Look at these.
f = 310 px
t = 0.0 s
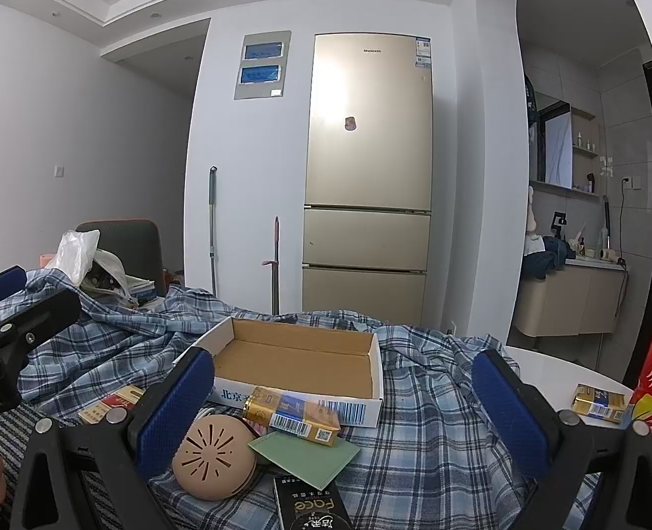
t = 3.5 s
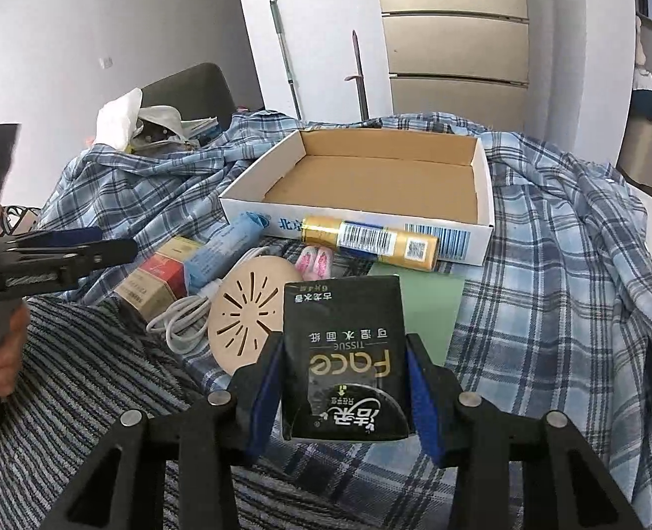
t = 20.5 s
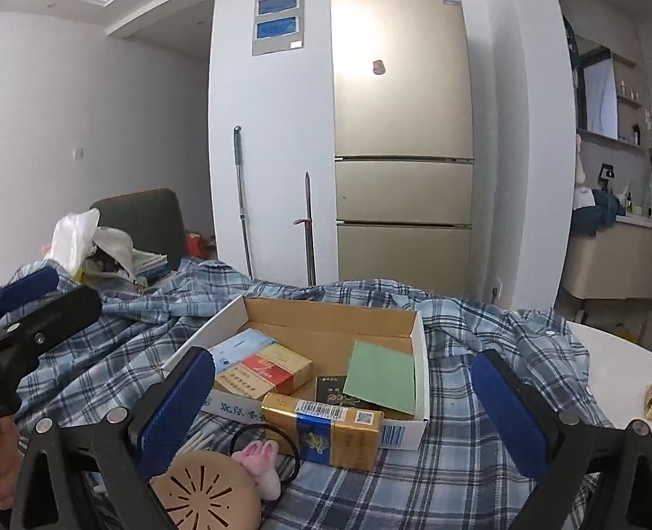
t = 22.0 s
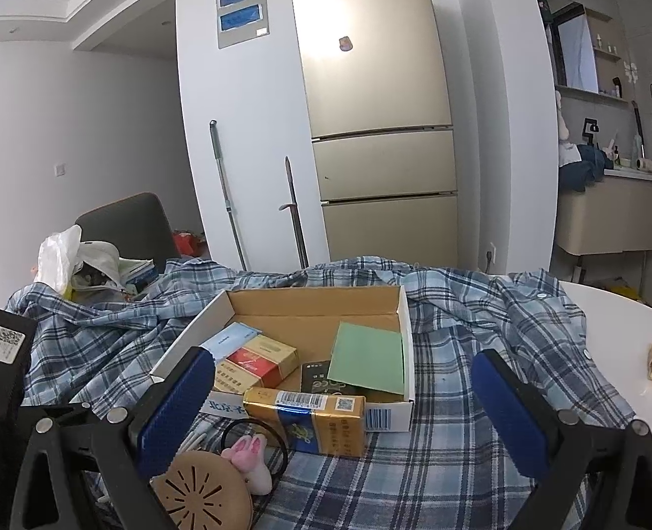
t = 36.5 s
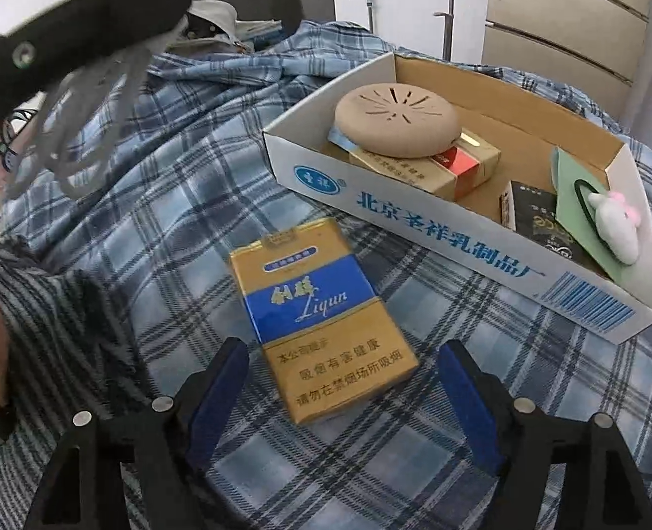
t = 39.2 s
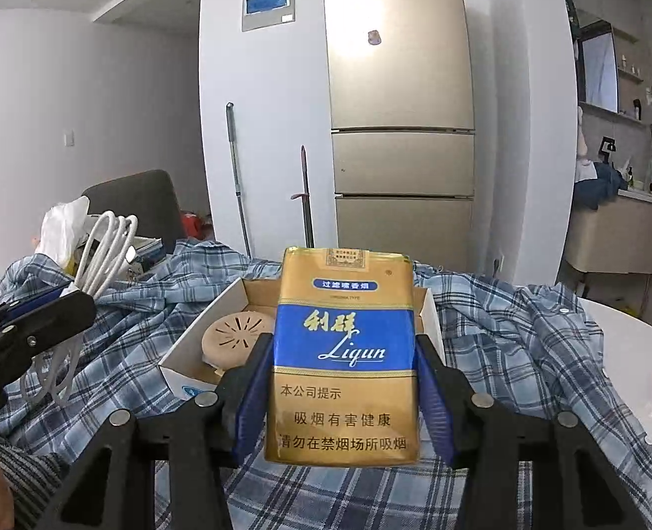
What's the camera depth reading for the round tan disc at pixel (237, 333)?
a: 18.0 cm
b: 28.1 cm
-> b
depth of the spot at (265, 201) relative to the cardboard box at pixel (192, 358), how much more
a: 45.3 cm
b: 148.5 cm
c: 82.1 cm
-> b
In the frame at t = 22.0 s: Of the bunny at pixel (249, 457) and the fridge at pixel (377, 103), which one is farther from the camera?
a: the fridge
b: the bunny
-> a
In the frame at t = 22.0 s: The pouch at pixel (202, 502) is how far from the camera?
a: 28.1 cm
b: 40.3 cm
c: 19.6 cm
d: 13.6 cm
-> d
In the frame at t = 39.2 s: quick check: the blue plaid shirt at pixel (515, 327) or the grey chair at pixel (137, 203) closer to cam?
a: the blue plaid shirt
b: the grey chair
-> a
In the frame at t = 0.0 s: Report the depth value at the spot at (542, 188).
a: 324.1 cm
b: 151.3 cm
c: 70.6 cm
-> b
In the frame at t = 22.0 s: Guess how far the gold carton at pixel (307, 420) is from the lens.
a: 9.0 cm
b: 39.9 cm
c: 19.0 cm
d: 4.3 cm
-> c
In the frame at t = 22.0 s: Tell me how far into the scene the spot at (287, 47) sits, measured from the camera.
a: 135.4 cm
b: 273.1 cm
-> a
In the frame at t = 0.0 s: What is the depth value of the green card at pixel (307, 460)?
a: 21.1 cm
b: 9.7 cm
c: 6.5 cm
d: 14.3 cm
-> a
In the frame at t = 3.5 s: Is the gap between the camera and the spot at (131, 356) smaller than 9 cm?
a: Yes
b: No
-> b
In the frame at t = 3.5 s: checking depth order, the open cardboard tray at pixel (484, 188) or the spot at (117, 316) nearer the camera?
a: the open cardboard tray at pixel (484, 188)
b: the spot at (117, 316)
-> b
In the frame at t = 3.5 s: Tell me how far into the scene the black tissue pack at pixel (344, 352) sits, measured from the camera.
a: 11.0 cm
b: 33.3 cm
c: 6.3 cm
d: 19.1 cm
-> a
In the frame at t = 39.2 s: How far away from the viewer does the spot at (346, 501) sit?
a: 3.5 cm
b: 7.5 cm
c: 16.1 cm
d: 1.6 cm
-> c
